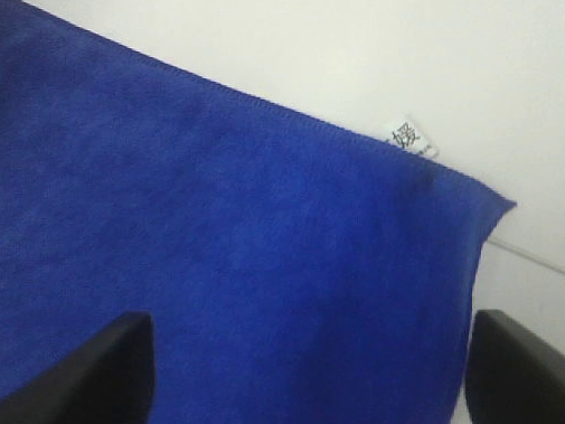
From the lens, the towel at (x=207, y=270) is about 24.2 cm away.
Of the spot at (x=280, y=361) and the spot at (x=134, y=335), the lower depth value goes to the spot at (x=134, y=335).
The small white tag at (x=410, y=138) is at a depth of 25.2 cm.
